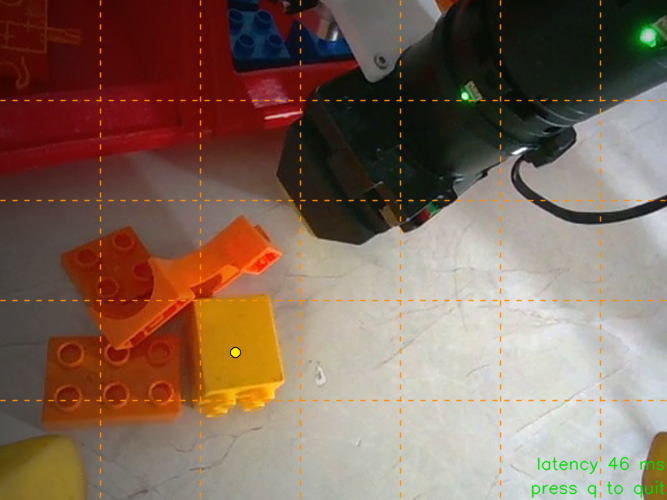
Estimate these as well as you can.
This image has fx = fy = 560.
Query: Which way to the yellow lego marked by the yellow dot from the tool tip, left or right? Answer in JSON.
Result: {"result": "left"}
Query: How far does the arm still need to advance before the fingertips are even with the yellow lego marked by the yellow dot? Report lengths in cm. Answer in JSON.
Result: {"result_cm": 11.5}
